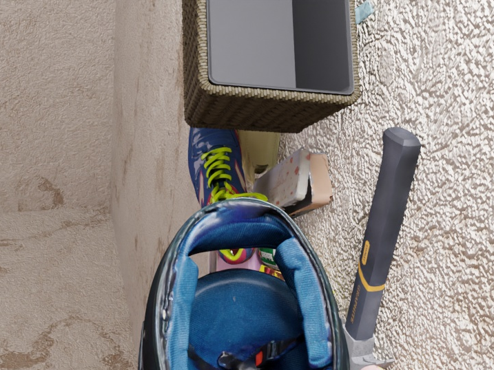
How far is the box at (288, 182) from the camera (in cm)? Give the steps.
Edges: (253, 187), (332, 187)
True span across the view ≈ 11.6 cm
Apparent span = 332 - 253 = 79 px
Focal length ≈ 630 px
Depth = focal length × true span / apparent span = 630 × 11.6 / 79 = 92.5 cm
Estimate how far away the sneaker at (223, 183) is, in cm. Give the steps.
Edges: (193, 128), (246, 261)
True span across the view ≈ 21.3 cm
Apparent span = √((246 - 193)² + (261 - 128)²) = 143 px
Depth = focal length × true span / apparent span = 630 × 21.3 / 143 = 93.8 cm
